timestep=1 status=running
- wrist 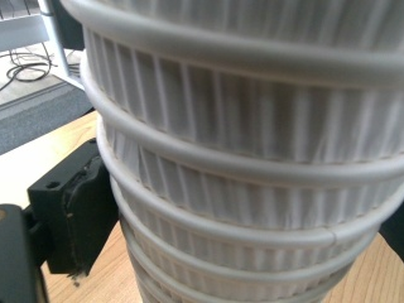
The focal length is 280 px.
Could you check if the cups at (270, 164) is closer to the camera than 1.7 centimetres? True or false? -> false
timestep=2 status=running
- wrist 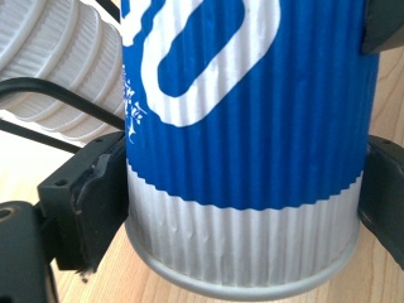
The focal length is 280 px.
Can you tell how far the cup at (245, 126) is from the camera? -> 5.2 centimetres
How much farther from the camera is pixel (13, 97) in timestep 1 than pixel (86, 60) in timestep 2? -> 144.4 centimetres
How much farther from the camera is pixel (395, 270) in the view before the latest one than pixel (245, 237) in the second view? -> 19.2 centimetres
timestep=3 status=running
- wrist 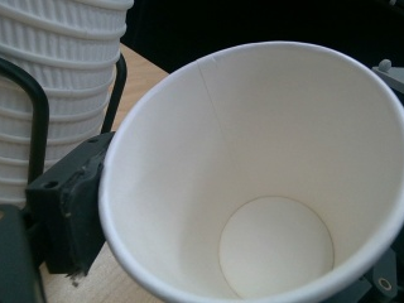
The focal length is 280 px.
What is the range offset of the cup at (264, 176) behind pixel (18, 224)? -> 5.5 centimetres
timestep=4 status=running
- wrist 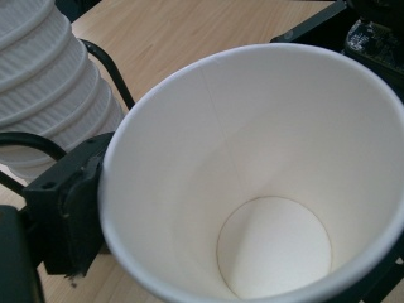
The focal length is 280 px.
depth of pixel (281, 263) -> 10.2 centimetres
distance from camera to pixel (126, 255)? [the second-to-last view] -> 6.3 centimetres
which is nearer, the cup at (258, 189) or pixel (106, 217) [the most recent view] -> pixel (106, 217)
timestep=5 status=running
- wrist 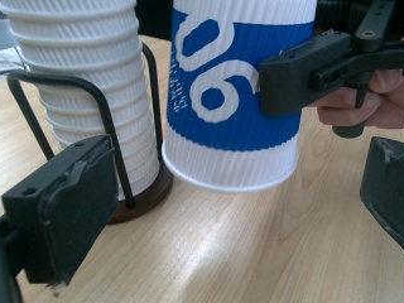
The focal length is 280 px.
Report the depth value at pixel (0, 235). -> 6.3 centimetres
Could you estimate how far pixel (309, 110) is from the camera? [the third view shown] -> 9.1 centimetres
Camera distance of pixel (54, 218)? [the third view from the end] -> 6.8 centimetres
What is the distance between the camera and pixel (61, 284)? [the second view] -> 24.9 centimetres
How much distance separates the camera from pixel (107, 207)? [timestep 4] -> 6.9 centimetres
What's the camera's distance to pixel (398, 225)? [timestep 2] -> 6.2 centimetres
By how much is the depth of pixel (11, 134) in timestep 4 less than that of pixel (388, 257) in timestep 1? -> 12.8 centimetres
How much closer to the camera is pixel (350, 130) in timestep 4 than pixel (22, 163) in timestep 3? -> 7.3 centimetres
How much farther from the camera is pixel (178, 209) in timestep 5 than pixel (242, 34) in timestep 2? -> 20.5 centimetres
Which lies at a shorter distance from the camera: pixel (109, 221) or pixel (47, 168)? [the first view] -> pixel (109, 221)
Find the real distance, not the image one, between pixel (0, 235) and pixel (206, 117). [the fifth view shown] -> 7.9 centimetres
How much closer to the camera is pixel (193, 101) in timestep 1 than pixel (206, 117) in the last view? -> 7.8 centimetres
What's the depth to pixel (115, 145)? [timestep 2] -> 8.2 centimetres
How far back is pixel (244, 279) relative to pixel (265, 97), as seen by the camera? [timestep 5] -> 9.3 centimetres
